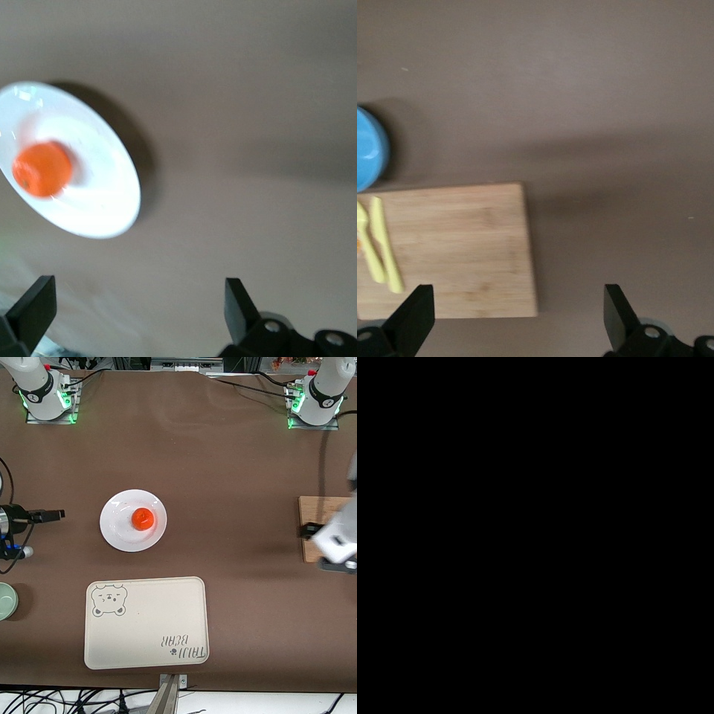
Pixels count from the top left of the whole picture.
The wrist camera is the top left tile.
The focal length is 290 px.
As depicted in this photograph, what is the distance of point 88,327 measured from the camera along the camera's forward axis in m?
0.711

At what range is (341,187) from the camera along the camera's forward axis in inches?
11.42

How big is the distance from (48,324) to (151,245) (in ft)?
1.000

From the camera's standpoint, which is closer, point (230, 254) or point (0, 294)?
point (230, 254)

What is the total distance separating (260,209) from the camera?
33.6 centimetres

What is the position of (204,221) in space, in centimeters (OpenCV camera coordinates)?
(3.4, 5.5, 37.5)

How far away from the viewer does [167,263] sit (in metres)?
0.451

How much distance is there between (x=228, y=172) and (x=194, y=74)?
11.1 cm

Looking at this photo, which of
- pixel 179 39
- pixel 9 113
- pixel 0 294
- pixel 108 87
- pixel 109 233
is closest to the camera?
pixel 179 39

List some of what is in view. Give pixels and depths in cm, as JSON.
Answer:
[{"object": "orange", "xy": [43, 169], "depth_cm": 35.4}, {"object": "plate", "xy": [99, 198], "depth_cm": 40.6}]

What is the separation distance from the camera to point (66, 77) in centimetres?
32.1

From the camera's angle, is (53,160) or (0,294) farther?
(0,294)

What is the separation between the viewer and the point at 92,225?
0.417 meters

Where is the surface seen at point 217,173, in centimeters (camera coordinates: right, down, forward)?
(4.3, -0.6, 32.7)

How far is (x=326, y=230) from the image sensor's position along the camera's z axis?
323 mm

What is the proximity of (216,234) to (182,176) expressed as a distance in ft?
0.314

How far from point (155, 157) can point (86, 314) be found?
516 millimetres

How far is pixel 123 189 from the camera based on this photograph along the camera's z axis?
1.221 ft
